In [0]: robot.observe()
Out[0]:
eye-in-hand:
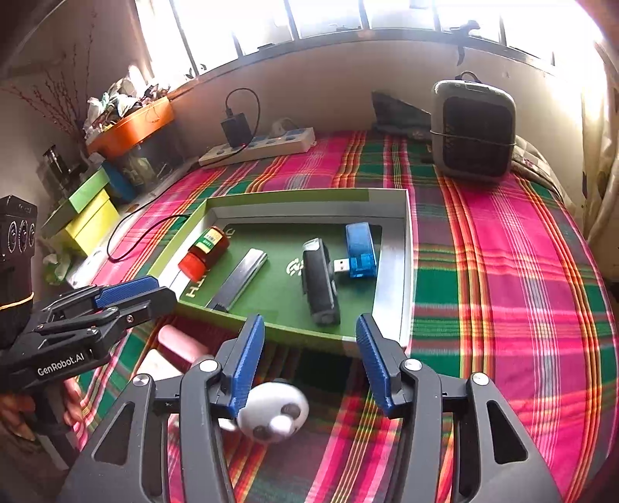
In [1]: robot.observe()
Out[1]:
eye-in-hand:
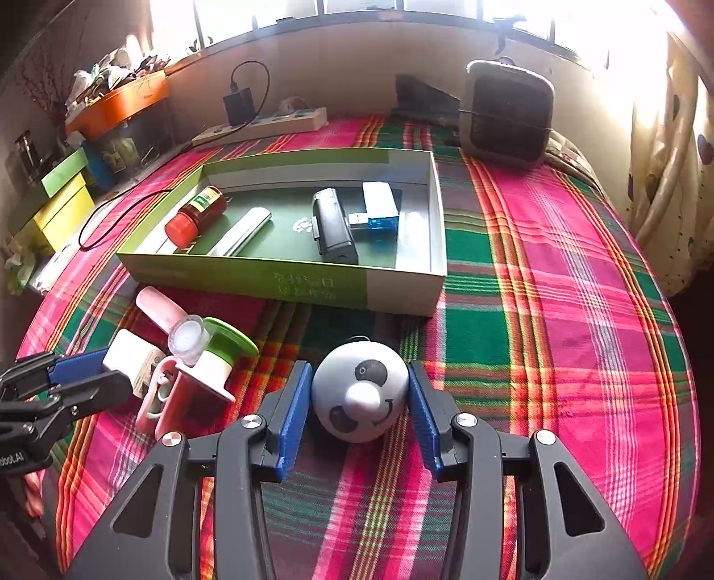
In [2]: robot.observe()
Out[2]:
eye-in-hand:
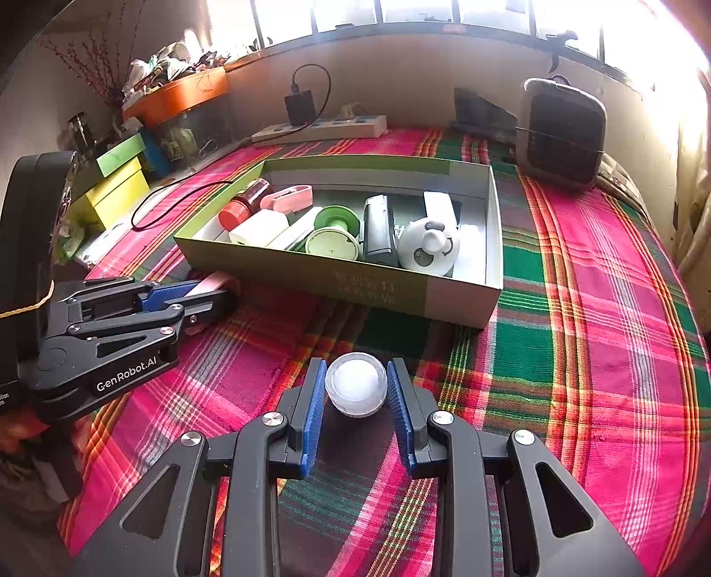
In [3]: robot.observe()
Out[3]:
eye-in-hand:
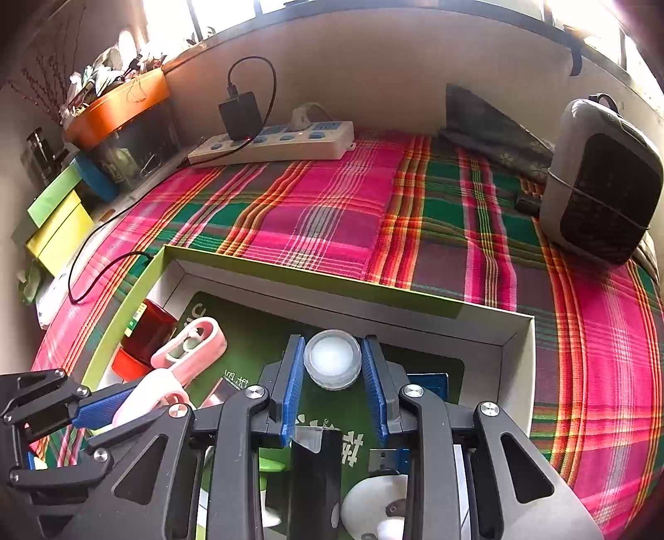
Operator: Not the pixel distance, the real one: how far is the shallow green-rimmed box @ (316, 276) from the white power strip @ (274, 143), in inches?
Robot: 9.3 in
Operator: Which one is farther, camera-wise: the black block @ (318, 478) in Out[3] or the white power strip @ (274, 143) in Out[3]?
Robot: the white power strip
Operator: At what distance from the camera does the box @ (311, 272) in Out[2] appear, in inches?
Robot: 6.2 in
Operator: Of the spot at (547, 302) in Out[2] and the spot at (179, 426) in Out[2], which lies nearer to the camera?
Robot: the spot at (179, 426) in Out[2]
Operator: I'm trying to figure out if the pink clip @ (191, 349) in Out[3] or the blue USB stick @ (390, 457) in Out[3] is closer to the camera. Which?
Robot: the blue USB stick
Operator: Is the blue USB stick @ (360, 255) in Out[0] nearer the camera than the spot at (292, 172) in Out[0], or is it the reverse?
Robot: the blue USB stick @ (360, 255) in Out[0]
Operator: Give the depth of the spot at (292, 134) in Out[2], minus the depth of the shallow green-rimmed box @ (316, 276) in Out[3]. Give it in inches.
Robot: 11.7 in
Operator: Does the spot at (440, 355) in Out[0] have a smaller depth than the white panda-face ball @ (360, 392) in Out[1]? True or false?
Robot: false
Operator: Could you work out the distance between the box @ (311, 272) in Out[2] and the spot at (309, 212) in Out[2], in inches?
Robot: 3.5 in
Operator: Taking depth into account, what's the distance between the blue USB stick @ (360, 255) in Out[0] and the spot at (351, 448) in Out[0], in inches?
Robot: 5.6 in
